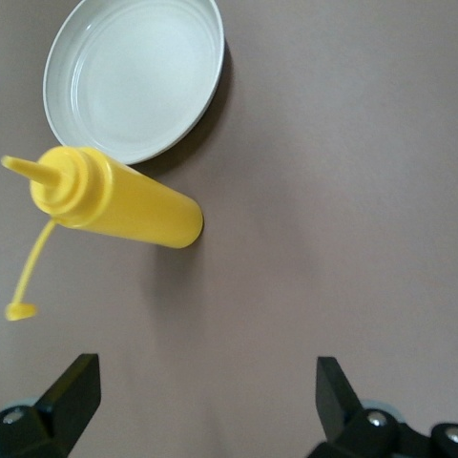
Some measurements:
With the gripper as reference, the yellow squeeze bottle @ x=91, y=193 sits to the left.
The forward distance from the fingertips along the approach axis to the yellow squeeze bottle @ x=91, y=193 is 0.042 m.
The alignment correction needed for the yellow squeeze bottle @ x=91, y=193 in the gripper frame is 0.066 m left and 0.075 m up.
